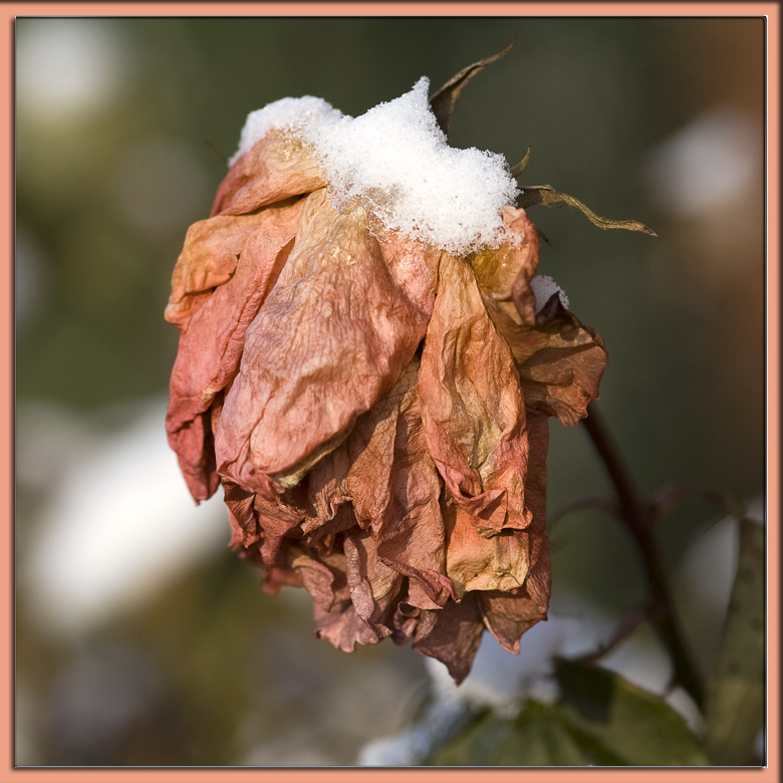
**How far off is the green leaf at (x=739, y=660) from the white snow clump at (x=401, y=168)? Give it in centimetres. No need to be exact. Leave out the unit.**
9

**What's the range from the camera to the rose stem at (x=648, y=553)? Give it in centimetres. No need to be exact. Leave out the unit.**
18

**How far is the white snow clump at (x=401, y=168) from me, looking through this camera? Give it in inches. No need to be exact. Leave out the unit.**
6

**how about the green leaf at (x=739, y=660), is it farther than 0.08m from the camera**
Yes.

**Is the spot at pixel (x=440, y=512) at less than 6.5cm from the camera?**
No.

